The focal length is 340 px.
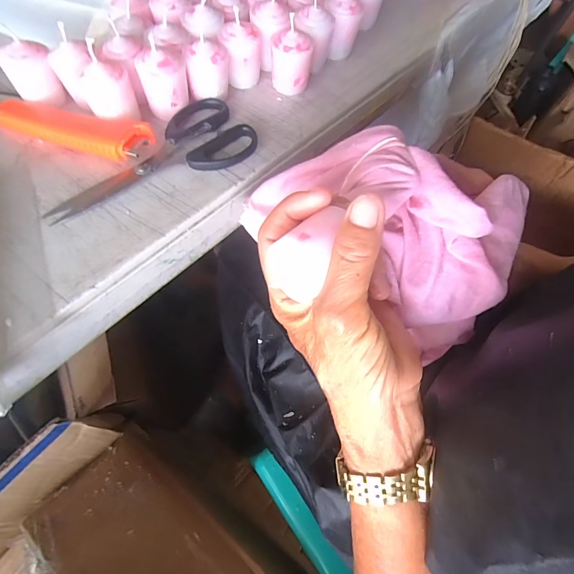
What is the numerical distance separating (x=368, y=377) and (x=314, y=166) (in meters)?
0.140

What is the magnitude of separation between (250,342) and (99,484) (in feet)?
0.732

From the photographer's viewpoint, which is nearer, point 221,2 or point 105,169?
point 105,169

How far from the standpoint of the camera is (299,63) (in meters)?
0.305

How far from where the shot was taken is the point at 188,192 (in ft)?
0.896

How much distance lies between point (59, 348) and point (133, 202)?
0.117 metres

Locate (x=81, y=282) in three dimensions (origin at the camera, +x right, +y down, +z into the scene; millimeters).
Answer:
(-140, -3, 234)

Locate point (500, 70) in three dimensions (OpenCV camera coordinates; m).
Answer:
(0.328, -0.333, 0.529)

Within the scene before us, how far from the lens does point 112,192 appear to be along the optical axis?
267 millimetres

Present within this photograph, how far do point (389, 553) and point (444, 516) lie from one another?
0.038 meters

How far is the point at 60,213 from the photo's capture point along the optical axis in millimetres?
256

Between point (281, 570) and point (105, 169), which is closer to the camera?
point (105, 169)

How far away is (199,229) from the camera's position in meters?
0.274

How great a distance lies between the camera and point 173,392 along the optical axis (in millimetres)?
864

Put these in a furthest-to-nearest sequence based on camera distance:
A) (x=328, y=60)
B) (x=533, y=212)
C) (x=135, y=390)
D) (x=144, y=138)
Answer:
(x=135, y=390), (x=533, y=212), (x=328, y=60), (x=144, y=138)

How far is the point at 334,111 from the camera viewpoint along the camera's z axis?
33.1 cm

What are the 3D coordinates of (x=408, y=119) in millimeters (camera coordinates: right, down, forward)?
(173, -237, 488)

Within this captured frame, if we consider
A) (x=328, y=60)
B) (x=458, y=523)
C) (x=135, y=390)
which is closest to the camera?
(x=458, y=523)

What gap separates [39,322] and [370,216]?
8.45 inches

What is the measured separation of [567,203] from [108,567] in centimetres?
86.5

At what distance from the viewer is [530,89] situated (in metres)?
1.230

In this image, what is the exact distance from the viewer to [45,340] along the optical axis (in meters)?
0.226

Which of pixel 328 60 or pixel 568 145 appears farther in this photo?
pixel 568 145
